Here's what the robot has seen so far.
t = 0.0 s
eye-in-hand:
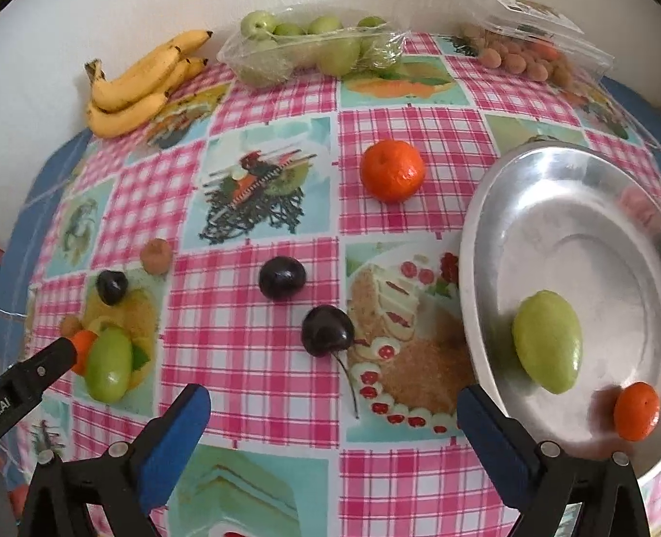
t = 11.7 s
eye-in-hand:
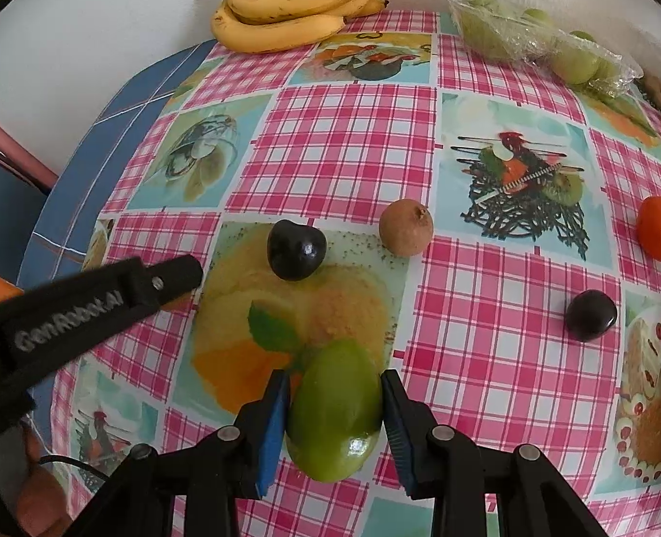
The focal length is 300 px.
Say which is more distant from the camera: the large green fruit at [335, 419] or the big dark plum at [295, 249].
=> the big dark plum
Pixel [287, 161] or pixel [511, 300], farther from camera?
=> pixel [287, 161]
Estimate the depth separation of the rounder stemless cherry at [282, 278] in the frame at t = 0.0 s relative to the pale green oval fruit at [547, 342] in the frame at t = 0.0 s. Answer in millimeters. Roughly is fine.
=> 49 mm
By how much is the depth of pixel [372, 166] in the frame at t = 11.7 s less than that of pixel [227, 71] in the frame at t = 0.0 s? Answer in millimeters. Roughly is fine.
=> 148 mm
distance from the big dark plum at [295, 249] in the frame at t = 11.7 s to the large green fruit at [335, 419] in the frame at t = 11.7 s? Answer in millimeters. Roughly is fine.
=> 77 mm
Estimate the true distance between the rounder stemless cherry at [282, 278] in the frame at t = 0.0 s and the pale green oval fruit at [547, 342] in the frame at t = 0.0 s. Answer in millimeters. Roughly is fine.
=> 140 mm
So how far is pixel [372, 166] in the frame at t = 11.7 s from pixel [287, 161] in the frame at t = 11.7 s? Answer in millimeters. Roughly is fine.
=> 55 mm
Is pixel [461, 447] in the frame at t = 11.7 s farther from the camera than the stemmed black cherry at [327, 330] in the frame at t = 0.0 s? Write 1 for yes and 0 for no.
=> 0
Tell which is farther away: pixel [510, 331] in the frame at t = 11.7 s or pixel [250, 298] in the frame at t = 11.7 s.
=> pixel [250, 298] in the frame at t = 11.7 s
